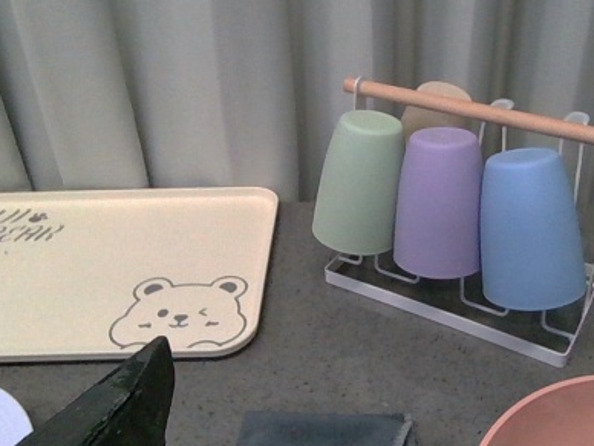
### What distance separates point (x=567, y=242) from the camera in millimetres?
418 millimeters

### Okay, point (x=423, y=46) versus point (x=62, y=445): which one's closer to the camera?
Point (x=62, y=445)

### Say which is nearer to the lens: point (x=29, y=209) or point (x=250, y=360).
Point (x=250, y=360)

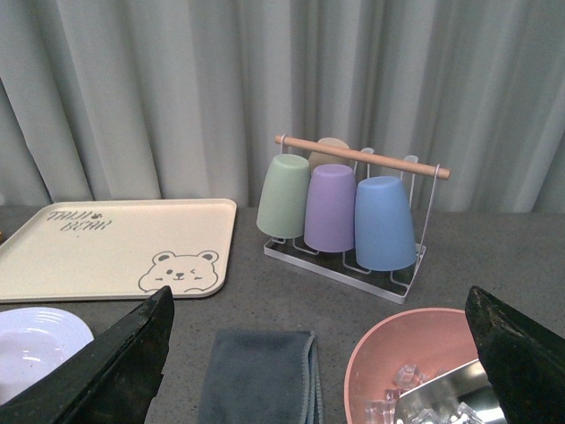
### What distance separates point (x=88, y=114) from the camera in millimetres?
613 millimeters

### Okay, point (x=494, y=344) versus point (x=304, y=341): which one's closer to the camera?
Point (x=494, y=344)

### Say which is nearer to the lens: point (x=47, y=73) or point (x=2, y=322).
Point (x=2, y=322)

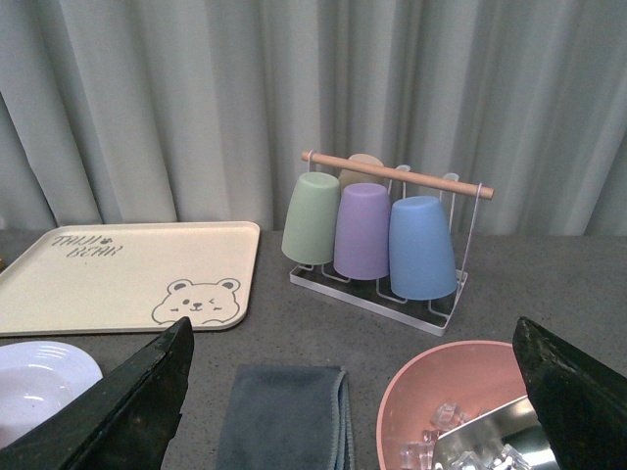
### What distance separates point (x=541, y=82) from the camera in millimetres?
584 millimeters

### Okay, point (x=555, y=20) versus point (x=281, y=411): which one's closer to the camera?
Point (x=281, y=411)

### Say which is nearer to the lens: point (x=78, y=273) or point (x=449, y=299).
Point (x=449, y=299)

